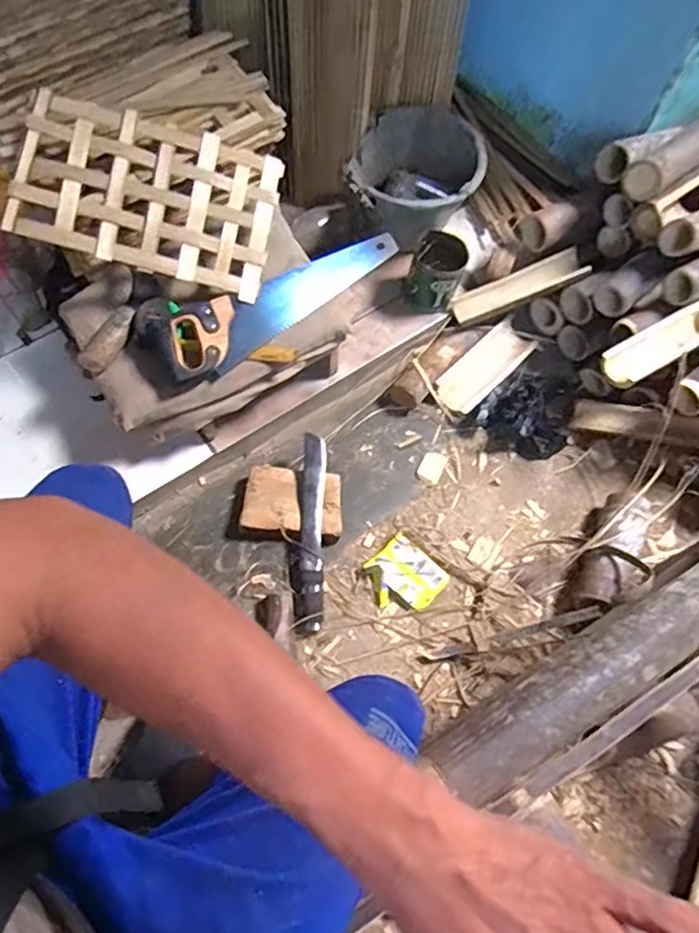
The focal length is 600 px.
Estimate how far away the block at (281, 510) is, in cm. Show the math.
Endpoints: (236, 518), (342, 518)
Real size ≈ 18.3 cm
Size in pixels = 342 - 236 = 106 px
Depth = focal length · real size / size in pixels = 600 · 18.3 / 106 = 103.6 cm
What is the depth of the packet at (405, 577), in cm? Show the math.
Endpoints: (374, 554), (430, 605)
Real size ≈ 12.5 cm
Size in pixels = √((430 - 374)² + (605 - 554)²) = 76 px
Depth = focal length · real size / size in pixels = 600 · 12.5 / 76 = 98.7 cm
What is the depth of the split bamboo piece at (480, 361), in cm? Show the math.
Endpoints: (442, 407), (519, 334)
Real size ≈ 20.2 cm
Size in pixels = √((519 - 442)² + (407 - 334)²) = 106 px
Depth = focal length · real size / size in pixels = 600 · 20.2 / 106 = 114.3 cm
